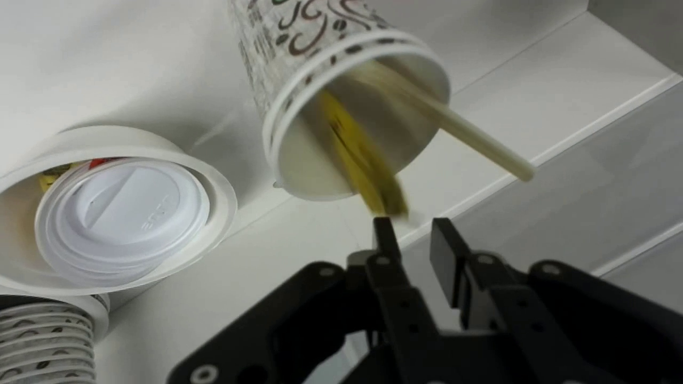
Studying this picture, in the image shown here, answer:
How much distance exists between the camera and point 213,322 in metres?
0.385

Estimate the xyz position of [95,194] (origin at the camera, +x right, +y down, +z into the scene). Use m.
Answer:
(-0.151, 0.000, 0.238)

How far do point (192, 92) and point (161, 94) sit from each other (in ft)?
0.064

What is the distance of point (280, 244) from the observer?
1.285 ft

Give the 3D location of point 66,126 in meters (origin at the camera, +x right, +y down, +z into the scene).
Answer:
(-0.174, -0.043, 0.246)

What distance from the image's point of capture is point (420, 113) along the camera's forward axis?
0.629 ft

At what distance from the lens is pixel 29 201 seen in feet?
0.783

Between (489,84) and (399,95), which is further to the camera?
(489,84)

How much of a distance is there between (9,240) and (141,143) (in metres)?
0.107

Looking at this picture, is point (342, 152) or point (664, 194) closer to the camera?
point (342, 152)

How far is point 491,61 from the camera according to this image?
376mm

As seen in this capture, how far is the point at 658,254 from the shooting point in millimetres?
310

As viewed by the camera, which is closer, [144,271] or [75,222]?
[75,222]

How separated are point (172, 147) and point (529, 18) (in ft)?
1.047

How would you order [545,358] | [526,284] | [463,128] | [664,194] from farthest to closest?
[664,194], [463,128], [526,284], [545,358]

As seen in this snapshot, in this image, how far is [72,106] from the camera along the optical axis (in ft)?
0.782

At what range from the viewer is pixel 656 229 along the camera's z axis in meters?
0.316

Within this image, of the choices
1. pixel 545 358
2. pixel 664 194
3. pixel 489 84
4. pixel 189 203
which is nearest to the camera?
pixel 545 358

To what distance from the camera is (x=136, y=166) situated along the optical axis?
23.9cm

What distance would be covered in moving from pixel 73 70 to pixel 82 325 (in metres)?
0.234

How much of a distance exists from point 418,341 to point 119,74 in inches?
9.33

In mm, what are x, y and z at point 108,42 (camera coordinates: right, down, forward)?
(-131, -85, 218)

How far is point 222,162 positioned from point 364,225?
0.140m
